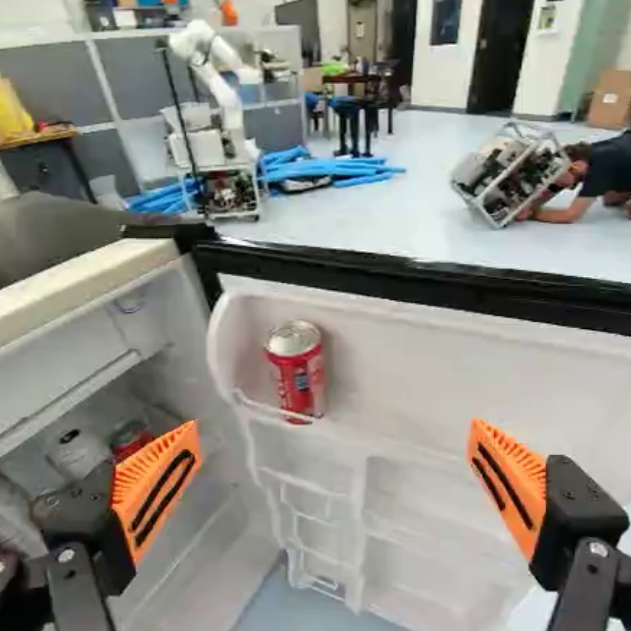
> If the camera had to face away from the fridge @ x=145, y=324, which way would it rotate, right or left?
Right.
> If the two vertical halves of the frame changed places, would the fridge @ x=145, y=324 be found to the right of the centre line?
Yes.
